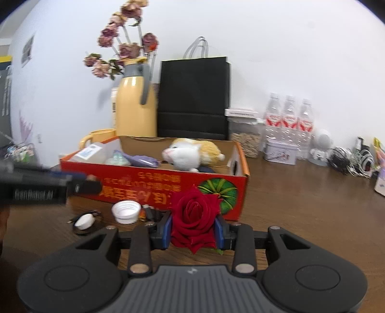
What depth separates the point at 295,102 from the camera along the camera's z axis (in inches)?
21.31

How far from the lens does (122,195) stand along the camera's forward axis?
26.2 centimetres

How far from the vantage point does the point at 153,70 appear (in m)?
0.67

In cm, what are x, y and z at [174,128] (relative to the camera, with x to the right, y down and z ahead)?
(-6.7, -16.3, 62.0)

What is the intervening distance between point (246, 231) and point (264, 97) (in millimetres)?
634

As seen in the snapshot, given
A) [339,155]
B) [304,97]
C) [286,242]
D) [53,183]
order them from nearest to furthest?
1. [286,242]
2. [53,183]
3. [339,155]
4. [304,97]

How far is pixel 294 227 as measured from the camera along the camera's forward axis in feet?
0.75

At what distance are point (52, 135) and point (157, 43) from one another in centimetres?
118.2

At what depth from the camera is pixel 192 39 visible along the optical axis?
1.896 feet

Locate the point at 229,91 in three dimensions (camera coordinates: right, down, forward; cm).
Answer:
(13.9, -31.0, 61.6)

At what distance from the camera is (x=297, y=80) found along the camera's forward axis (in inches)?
20.34

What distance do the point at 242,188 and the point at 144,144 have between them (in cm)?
32.5

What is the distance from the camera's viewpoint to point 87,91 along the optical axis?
32.41 inches

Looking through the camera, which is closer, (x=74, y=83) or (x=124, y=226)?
(x=124, y=226)

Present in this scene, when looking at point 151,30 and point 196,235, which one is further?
point 151,30

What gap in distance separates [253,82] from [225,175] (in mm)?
528

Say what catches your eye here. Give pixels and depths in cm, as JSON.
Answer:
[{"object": "white cap", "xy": [126, 211], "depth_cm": 23.2}, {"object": "red rose", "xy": [196, 217], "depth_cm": 12.5}, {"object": "small white gadget", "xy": [84, 220], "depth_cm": 20.7}, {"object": "box", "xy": [135, 180], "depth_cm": 24.6}]

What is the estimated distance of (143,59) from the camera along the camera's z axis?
17.65 inches
